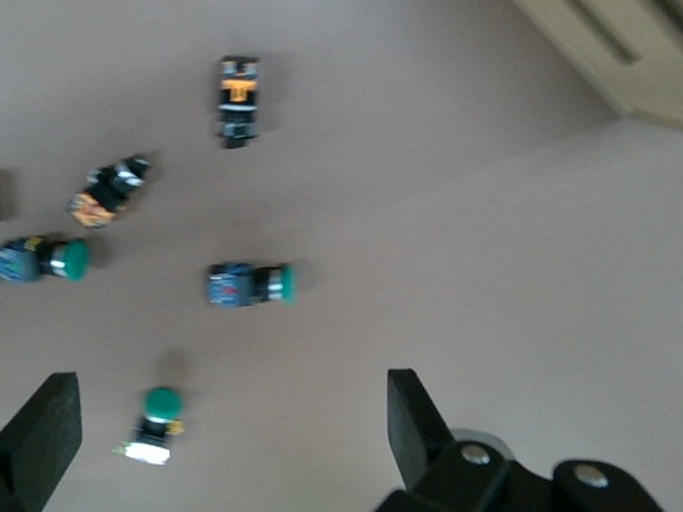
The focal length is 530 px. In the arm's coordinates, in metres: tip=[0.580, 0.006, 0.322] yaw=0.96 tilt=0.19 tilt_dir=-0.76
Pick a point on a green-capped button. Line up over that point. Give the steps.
Green-capped button: at (159, 413)
Going straight down, the gripper lands at: (263, 147)
Offset right in the picture ~ -0.107 m
Offset up in the picture ~ -0.267 m
Picture right, in the arm's axes = (cos(yaw), sin(yaw)) = (cos(0.96), sin(0.96)) = (0.574, 0.819)
Picture up, in the arm's axes = (-sin(yaw), cos(yaw)) = (-0.819, 0.574)
Move = offset right * picture right + offset up * picture up = -0.107 * (0.574, 0.819) + (-0.267) * (-0.819, 0.574) = (0.157, -0.241) m
New position = tip + move = (0.580, 0.006) + (0.157, -0.241) = (0.737, -0.235) m
Length of the move = sqrt(0.157**2 + (-0.241)**2) = 0.288 m
Lined up already (within 0.02 m)? 0.288 >= 0.02, so no
